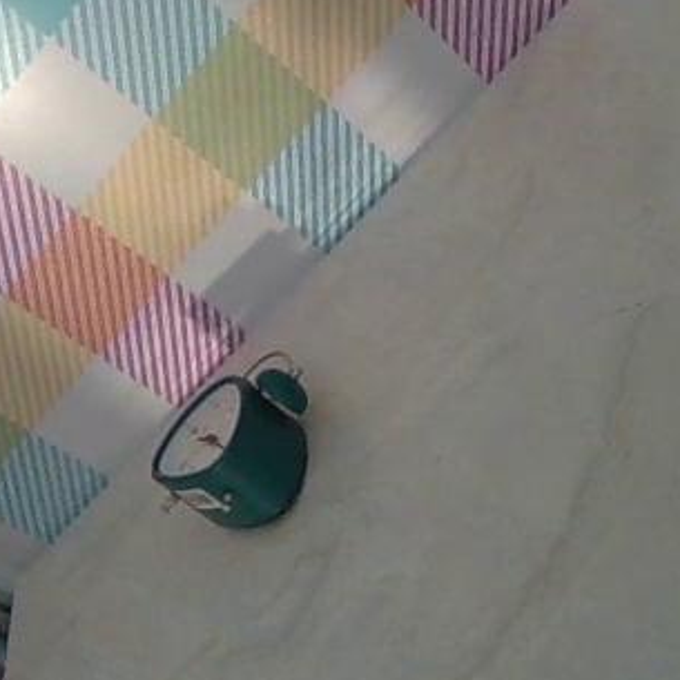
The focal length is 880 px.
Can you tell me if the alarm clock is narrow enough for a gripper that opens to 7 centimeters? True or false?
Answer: False.
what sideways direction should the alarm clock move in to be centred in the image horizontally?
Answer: Right.
